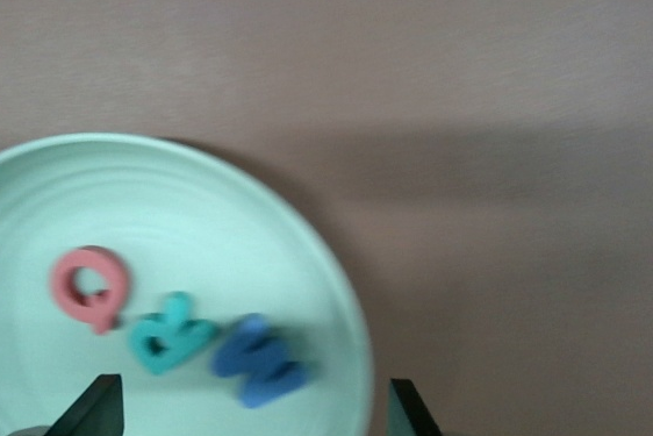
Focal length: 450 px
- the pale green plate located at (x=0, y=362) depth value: 0.209 metres
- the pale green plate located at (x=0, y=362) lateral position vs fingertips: Left 0.123 metres
